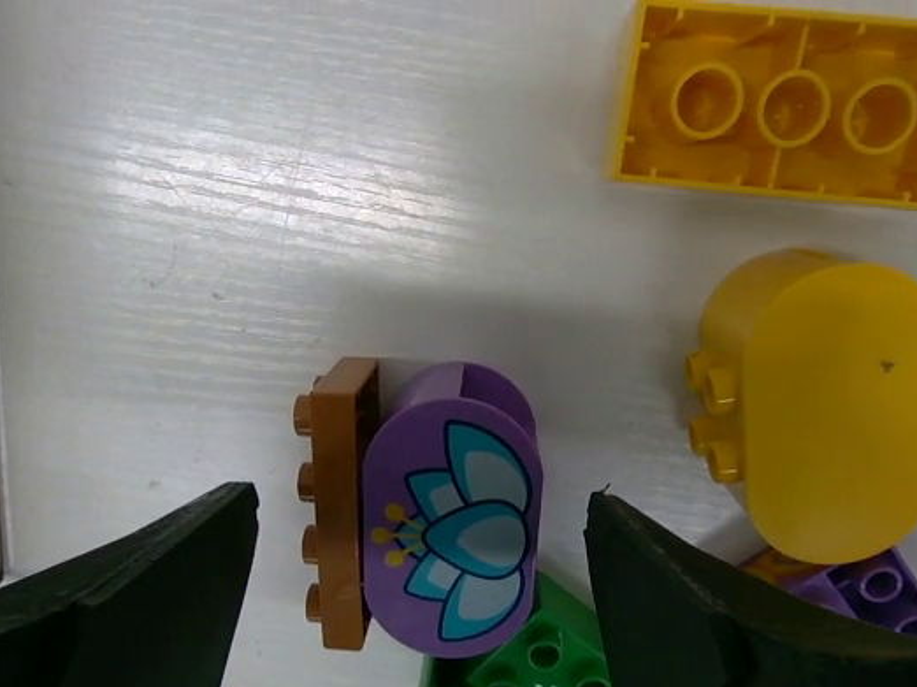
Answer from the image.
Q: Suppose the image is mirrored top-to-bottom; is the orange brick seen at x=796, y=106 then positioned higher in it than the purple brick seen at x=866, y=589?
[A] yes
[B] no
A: B
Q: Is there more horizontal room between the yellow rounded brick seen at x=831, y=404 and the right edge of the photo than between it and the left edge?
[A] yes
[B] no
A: B
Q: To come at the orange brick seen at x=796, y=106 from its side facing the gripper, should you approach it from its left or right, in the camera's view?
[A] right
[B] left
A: B
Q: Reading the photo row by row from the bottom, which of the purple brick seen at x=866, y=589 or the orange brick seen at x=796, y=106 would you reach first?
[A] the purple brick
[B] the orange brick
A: A
